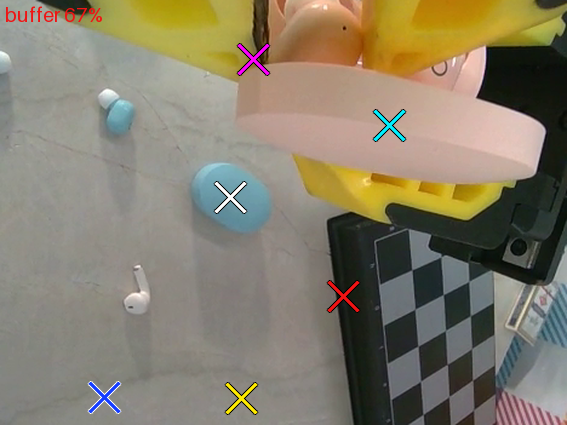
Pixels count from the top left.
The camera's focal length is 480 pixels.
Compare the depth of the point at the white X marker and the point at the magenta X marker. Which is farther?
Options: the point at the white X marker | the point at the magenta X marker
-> the point at the white X marker
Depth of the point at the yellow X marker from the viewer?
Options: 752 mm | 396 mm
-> 396 mm
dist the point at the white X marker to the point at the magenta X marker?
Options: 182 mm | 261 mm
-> 261 mm
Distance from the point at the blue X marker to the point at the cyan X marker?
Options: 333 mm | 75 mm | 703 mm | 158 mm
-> 333 mm
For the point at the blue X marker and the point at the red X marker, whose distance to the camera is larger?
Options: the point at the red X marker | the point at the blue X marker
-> the point at the red X marker
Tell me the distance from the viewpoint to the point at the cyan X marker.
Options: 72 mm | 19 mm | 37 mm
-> 72 mm
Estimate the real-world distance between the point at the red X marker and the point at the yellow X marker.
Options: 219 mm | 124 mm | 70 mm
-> 124 mm
